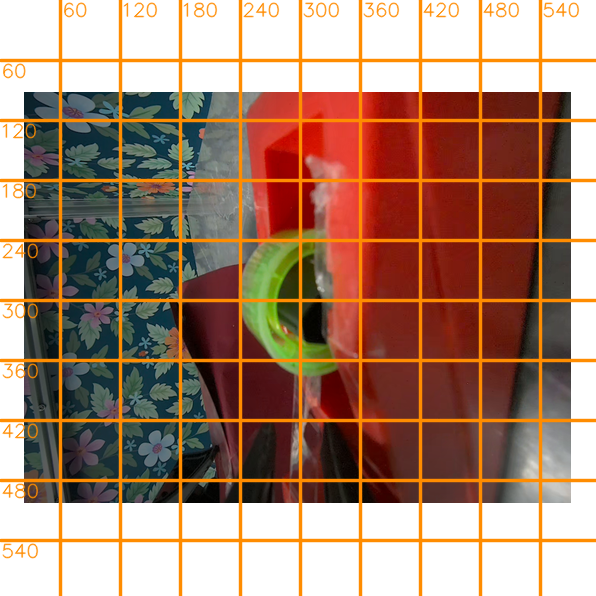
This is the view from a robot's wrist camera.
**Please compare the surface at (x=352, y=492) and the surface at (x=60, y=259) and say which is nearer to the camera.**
the surface at (x=352, y=492)

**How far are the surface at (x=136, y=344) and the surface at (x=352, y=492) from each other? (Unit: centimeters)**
81.4 cm

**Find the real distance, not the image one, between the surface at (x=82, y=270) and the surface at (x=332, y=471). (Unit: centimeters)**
84.0 cm

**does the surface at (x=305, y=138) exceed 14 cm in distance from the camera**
no

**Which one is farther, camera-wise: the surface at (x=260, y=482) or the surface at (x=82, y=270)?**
the surface at (x=82, y=270)

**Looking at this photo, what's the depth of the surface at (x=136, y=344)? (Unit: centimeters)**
72.7 cm

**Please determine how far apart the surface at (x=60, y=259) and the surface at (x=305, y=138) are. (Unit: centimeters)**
84.8 cm

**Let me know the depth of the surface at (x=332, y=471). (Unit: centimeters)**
7.1 cm

